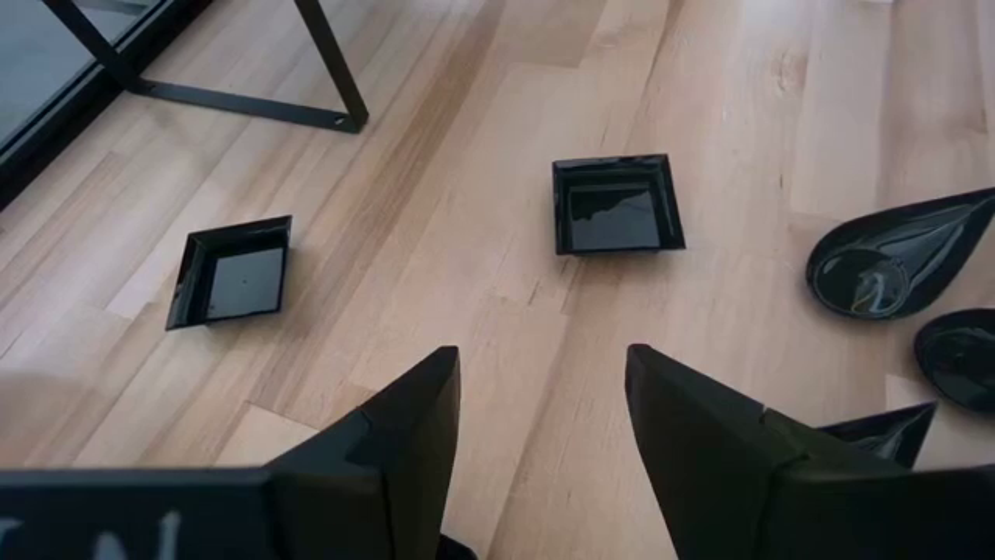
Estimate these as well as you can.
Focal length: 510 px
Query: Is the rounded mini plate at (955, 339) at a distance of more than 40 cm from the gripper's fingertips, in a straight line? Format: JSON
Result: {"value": false}
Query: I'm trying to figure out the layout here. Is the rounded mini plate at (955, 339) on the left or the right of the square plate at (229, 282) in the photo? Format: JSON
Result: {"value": "right"}
